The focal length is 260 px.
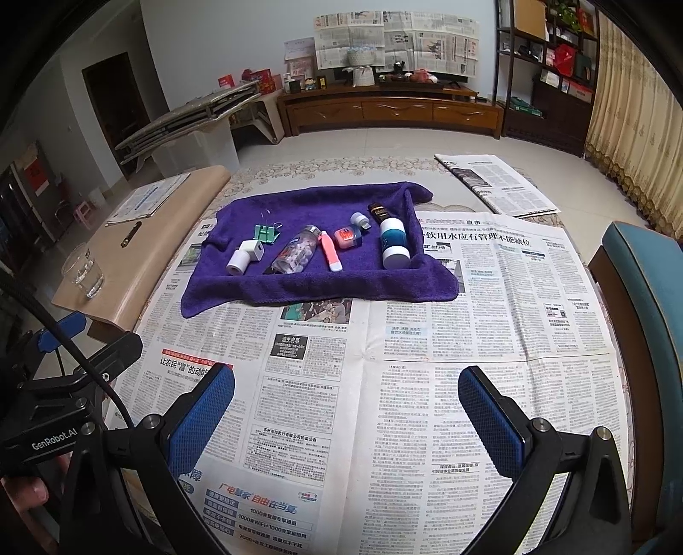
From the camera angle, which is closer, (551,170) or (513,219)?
(513,219)

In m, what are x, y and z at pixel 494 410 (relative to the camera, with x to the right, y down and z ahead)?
(0.052, 0.042, 0.075)

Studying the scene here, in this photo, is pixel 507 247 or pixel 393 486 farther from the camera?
pixel 507 247

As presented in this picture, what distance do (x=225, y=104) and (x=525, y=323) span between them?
5.357 ft

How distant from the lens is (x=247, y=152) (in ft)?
6.137

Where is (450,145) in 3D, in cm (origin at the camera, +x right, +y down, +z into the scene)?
(74.2, -104.4, 157.6)

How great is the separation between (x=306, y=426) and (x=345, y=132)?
7.020ft

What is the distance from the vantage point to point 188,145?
1189mm

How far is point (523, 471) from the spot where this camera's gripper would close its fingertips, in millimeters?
96

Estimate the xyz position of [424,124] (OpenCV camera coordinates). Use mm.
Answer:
(637, -1359, 1764)

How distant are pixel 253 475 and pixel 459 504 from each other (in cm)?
21.0

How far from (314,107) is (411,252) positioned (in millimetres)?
2026

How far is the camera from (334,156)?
1.584 m

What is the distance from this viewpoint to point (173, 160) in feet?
4.311

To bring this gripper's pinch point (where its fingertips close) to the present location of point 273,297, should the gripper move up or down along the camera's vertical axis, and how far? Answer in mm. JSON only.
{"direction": "up", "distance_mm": 28}

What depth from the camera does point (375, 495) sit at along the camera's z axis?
0.640ft

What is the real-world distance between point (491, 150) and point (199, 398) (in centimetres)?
212.8

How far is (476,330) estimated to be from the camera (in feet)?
0.949

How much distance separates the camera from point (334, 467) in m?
0.216

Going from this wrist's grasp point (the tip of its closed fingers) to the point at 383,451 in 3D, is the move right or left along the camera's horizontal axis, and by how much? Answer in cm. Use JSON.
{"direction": "right", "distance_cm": 3.5}

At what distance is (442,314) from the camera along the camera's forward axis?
309 millimetres

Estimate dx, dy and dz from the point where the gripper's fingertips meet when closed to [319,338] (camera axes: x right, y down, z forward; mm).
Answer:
(-34, 20, 179)

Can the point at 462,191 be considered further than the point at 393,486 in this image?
Yes

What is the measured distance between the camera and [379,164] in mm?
562

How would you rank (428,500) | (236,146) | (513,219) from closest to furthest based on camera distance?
(428,500)
(513,219)
(236,146)

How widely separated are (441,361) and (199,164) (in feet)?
5.695

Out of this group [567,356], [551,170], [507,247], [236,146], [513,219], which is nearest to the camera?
[567,356]
